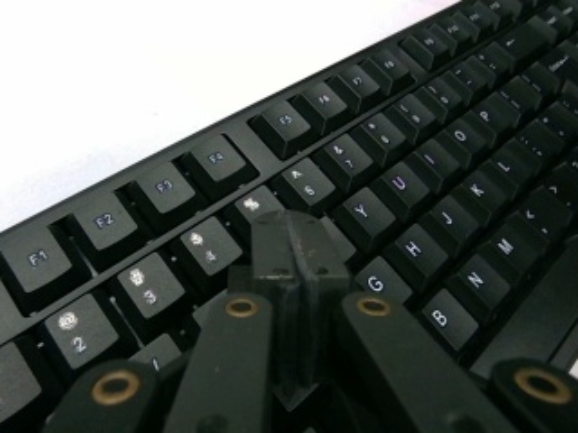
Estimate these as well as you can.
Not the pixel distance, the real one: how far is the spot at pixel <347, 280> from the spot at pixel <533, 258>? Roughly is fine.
9 centimeters
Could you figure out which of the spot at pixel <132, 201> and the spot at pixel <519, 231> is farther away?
the spot at pixel <519, 231>
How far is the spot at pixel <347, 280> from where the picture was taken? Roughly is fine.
8 centimeters
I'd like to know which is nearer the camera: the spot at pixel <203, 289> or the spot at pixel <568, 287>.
the spot at pixel <203, 289>
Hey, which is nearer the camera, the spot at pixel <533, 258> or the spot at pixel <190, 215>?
the spot at pixel <190, 215>
